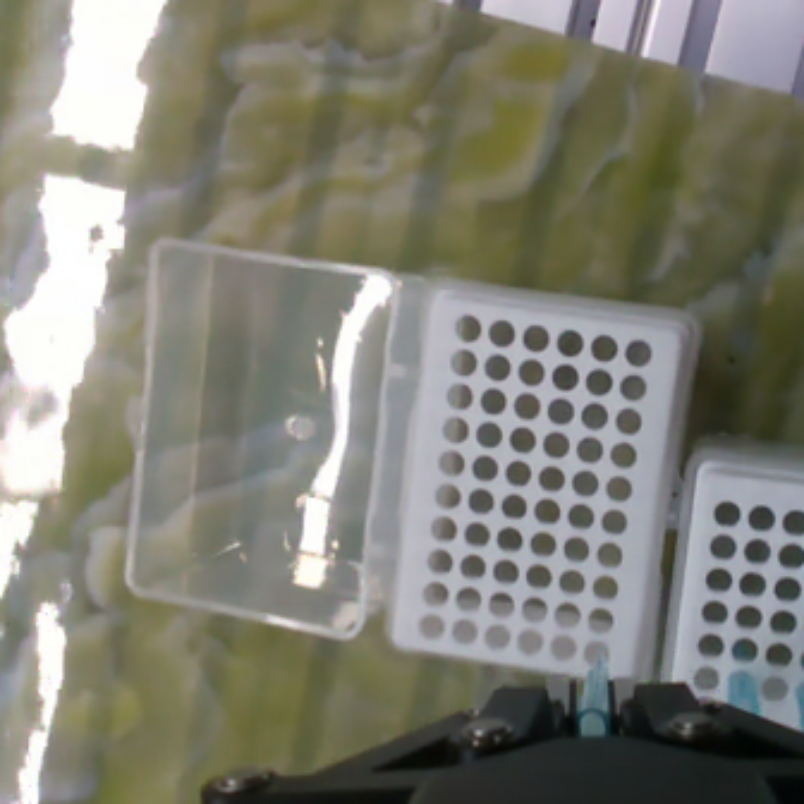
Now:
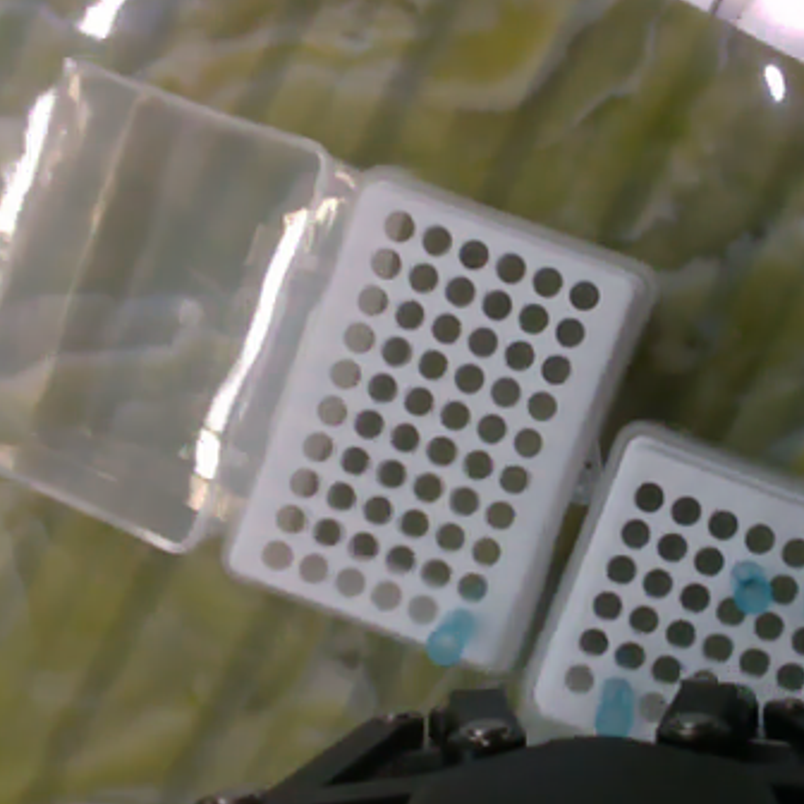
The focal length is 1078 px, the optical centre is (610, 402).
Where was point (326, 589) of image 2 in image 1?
[479, 647]
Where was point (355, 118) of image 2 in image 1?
[393, 232]
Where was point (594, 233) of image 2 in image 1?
[622, 283]
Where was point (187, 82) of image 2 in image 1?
[242, 234]
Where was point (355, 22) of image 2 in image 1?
[371, 150]
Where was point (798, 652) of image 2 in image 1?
out of view
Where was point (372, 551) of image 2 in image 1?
[509, 607]
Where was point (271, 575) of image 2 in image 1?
[431, 644]
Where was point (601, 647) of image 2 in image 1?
[719, 648]
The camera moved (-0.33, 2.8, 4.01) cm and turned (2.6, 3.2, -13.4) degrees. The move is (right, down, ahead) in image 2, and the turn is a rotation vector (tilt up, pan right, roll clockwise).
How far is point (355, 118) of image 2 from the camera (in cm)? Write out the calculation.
Same point in image 1: (393, 232)
Lens distortion: small
Corrected for the turn = (393, 232) rotated by (-2.6, -3.2, 13.4) degrees = (372, 227)
Parallax in y = 227 - 118 = 109 px
Pixels from centre = 227 - 402 = -175 px
Depth = (focal length * move down - pixels from centre * move ahead) / parallax = (1078 * 2.8 - (-175) * 4.01) / 109 = (3018.4 - (-701.75)) / 109 = 3720.15 / 109 = 34.1 cm
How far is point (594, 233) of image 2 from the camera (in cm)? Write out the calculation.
Same point in image 1: (622, 283)
Lens distortion: small
Corrected for the turn = (622, 283) rotated by (-2.6, -3.2, 13.4) degrees = (584, 331)
Parallax in y = 331 - 233 = 98 px
Pixels from centre = 331 - 402 = -71 px
Depth = (focal length * move down - pixels from centre * move ahead) / parallax = (1078 * 2.8 - (-71) * 4.01) / 98 = (3018.4 - (-284.71)) / 98 = 3303.11 / 98 = 33.7 cm
